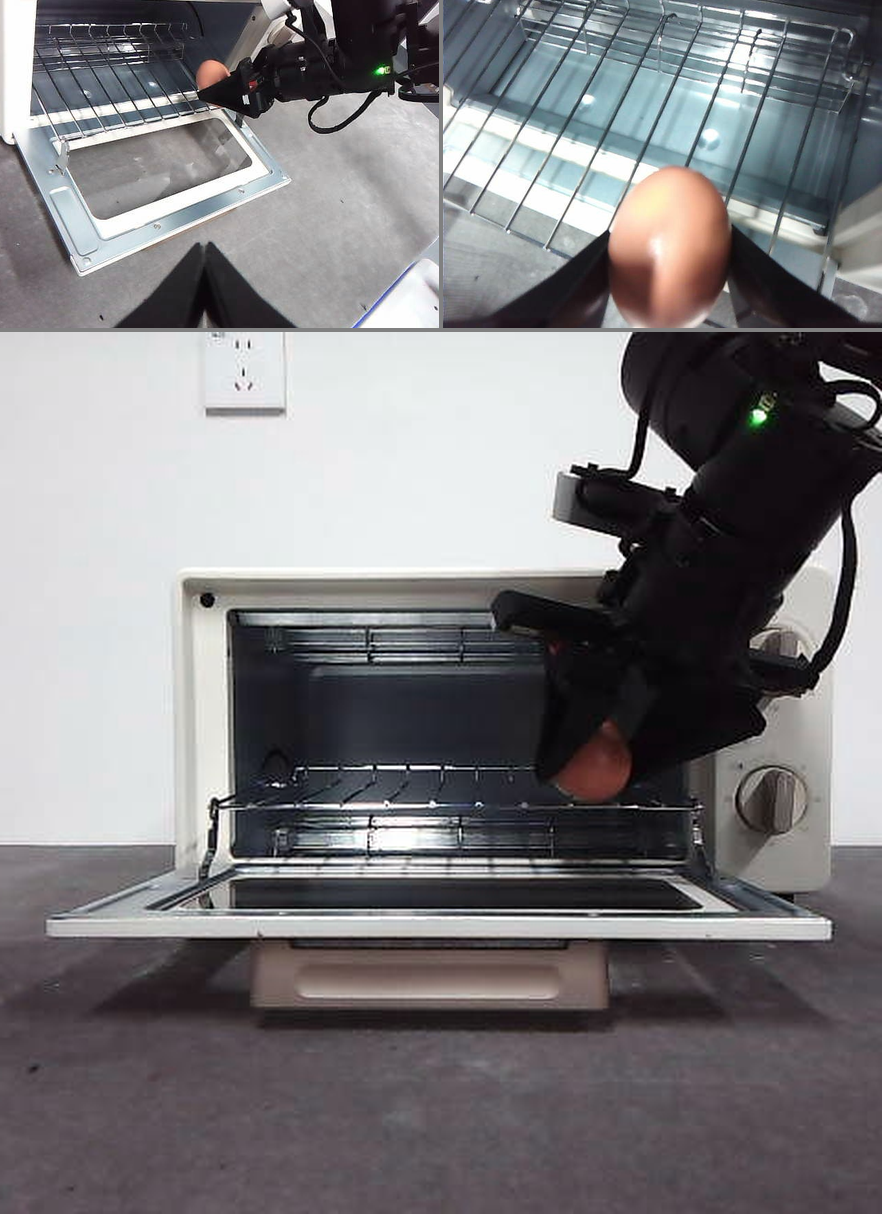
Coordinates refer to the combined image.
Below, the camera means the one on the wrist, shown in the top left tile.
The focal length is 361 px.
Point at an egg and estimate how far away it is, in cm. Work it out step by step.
Location: (212, 72)
Endpoints: (196, 79), (224, 65)
Size in the image = √((224 − 196)² + (79 − 65)²) = 31 px
Real size ≈ 4.1 cm
Depth = focal length × real size / size in the image = 361 × 4.1 / 31 = 47.7 cm
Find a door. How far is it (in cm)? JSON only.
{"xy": [151, 173], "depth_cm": 45.3}
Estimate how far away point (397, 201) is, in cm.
62.2
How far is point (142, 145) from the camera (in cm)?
47.4
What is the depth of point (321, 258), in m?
0.48
